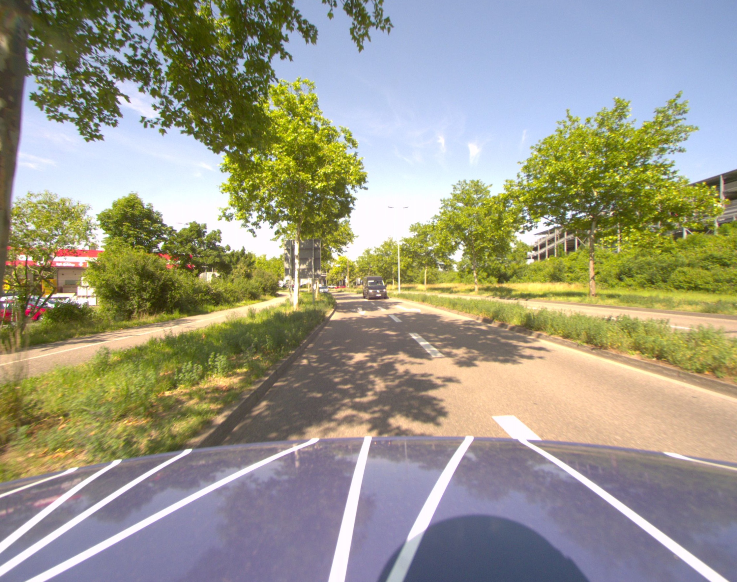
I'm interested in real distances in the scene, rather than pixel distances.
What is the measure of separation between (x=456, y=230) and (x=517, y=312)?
900 inches

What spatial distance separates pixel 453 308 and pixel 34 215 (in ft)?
53.2

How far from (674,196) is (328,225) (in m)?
17.4

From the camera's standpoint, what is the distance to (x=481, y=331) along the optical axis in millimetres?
9941

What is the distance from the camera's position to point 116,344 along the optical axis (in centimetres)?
909

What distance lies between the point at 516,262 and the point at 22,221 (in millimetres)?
66228

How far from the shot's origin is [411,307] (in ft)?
67.6

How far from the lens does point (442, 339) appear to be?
29.3ft

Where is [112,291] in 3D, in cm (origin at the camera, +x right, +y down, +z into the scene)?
(-1237, 4, 1455)

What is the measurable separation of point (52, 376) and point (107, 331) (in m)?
7.27

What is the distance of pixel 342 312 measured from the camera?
19.2 meters

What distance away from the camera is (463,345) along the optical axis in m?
7.99

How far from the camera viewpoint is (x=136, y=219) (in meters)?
24.5

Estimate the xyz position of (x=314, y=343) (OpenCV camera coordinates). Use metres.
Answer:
(-1.58, 1.55, 8.98)

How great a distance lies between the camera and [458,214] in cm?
3068

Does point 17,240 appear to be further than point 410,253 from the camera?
No

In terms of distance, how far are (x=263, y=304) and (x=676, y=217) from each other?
2948 centimetres

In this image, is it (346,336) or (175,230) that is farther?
(175,230)

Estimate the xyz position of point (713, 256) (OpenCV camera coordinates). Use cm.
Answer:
(3055, -308, 2640)

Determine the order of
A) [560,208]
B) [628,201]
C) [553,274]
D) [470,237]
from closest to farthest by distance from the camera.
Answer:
[628,201] → [560,208] → [470,237] → [553,274]

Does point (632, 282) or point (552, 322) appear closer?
point (552, 322)

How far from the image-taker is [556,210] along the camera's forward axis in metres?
18.9

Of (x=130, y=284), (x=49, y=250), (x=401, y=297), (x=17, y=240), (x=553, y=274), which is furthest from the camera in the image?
(x=553, y=274)
